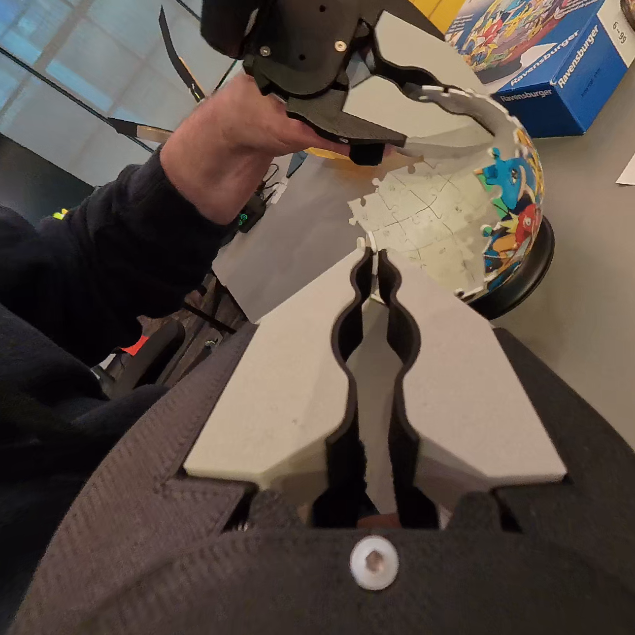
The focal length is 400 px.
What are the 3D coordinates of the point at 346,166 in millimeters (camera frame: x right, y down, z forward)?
(43, -218, 557)

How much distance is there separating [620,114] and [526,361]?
245 millimetres

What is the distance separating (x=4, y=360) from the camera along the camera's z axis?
0.881 ft

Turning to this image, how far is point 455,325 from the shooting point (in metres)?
0.092

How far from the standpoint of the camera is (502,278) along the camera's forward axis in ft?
0.650

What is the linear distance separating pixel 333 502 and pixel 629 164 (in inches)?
10.80

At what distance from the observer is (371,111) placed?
0.725 feet

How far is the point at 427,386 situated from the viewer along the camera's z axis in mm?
79

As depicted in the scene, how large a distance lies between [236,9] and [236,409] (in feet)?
0.659

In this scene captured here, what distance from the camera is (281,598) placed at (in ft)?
0.163

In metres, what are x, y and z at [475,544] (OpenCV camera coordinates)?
(0.021, 0.029, 0.051)

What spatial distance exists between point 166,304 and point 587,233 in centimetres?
35.5

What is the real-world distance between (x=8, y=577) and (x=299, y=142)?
26.7 cm

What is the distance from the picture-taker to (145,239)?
0.347 m

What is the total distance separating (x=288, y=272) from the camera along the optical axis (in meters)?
0.538

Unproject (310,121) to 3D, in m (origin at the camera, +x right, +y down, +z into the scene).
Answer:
(-0.003, -0.114, 0.225)

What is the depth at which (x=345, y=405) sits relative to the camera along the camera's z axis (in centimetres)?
7.7

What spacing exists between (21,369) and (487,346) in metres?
0.287
